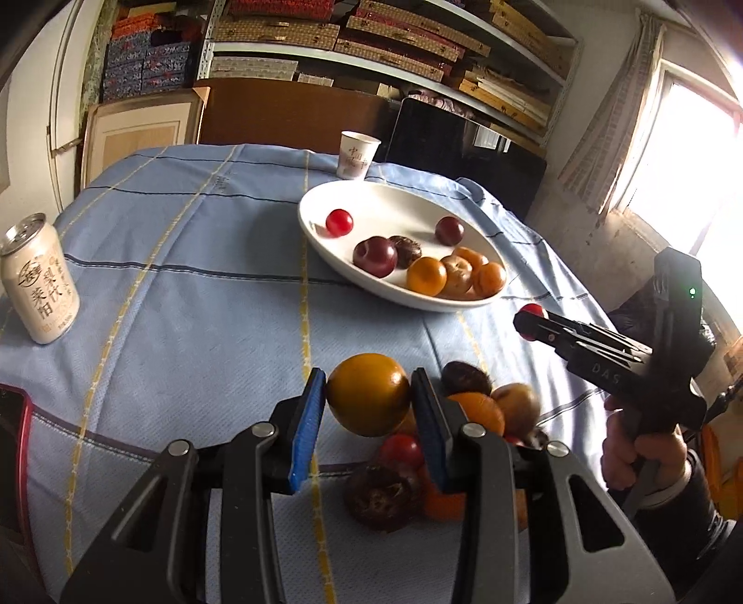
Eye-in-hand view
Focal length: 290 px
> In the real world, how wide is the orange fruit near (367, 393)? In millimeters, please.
33 millimeters
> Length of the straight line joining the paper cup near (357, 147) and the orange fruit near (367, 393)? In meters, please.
0.454 meters
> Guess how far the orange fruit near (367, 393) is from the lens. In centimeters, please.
10.6 centimeters
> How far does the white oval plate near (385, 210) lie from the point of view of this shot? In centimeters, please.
39.8 centimeters
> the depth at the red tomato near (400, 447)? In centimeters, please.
14.5 centimeters
